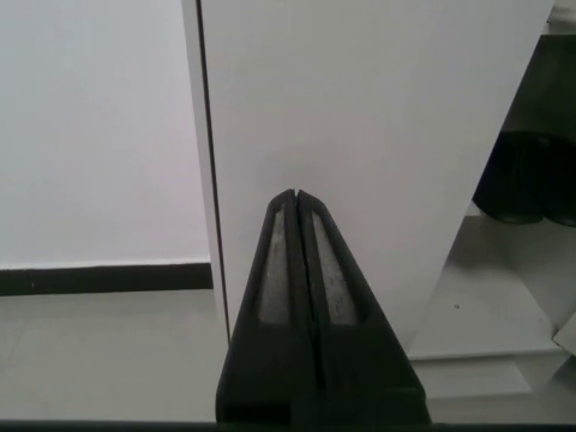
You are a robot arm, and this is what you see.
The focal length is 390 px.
Q1. Give the 3D distance separating the surface at [571, 238] and the surface at [523, 280]. [metres] Digits only.
A1. 0.128

Q2. Between the surface at [460, 243] and the surface at [57, 142], what's the distance (metres)? Digits only.
A2. 0.700

Q3. So how far away from us is the surface at [57, 142] in this picture (metres)? Digits only.
A3. 0.576

Q4. From the camera, how far is the surface at [451, 169] (metres)? Digits only.
A4. 0.349

Q5. I'd like the distance from the camera to the surface at [523, 53]. [metres] Digits only.
A5. 0.290

